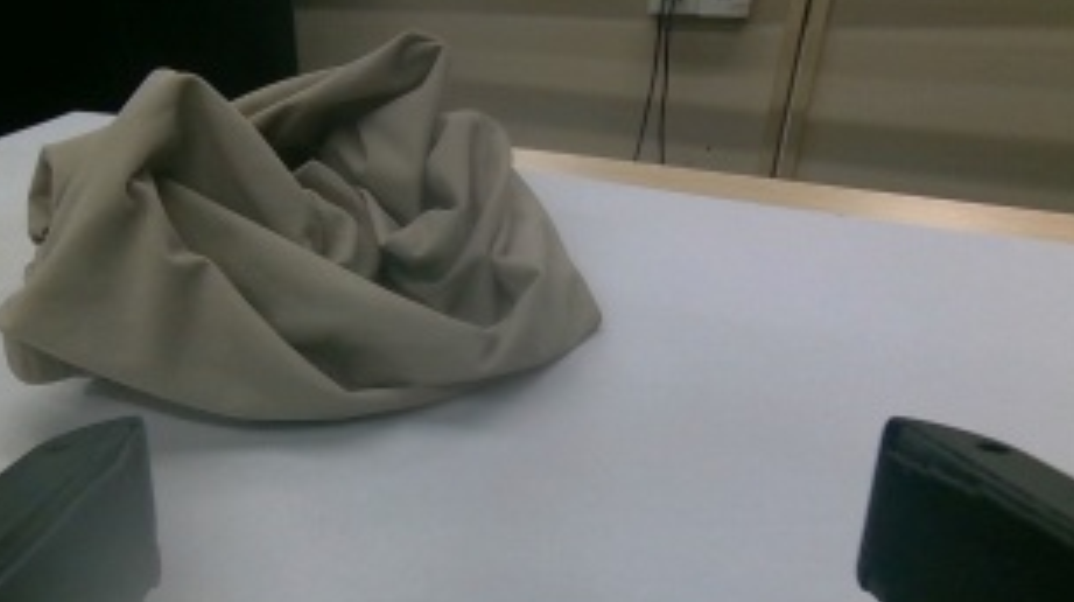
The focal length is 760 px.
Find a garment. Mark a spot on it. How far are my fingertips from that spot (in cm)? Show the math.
Where the fingertips would meet: pixel (496, 439), depth ≈ 11.2 cm
Garment: pixel (292, 236), depth ≈ 26.5 cm
Forward = object depth - fingertip depth = 26.5 - 11.2 = 15.3 cm
Right of the fingertips ≈ -5.9 cm
Down from the fingertips ≈ -6.2 cm
Total distance = √(forward² + right² + down²) = √(15.3² + (-5.9)² + (-6.2)²) = 17.5 cm
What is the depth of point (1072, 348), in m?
0.28
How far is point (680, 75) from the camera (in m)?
1.42
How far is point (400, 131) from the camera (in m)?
0.31
